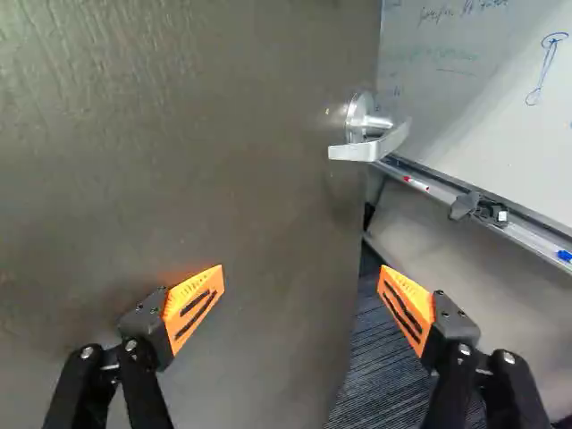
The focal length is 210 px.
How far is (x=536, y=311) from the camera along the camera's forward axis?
66.6cm

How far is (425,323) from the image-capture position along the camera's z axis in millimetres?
119

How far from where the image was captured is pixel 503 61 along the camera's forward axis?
51.8cm

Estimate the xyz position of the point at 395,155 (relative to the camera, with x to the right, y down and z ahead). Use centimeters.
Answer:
(46.8, -31.3, 97.8)

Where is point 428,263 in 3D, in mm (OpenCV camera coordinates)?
(687, 200, 1081)

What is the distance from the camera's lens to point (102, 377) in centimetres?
9.8

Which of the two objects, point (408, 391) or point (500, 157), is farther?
point (408, 391)

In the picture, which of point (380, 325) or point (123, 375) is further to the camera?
point (380, 325)

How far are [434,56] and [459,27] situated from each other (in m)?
0.099

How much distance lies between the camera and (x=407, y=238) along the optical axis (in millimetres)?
1203

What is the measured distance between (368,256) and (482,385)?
1.408m

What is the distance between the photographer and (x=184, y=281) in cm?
15.3

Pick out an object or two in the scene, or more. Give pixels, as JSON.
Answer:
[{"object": "door", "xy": [179, 151]}, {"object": "lever handle", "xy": [365, 142]}]

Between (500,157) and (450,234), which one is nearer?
(500,157)

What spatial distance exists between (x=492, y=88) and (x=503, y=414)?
795 mm

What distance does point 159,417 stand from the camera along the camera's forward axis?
3.01 inches

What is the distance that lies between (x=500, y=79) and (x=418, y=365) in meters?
1.056

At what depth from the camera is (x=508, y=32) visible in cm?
49.1
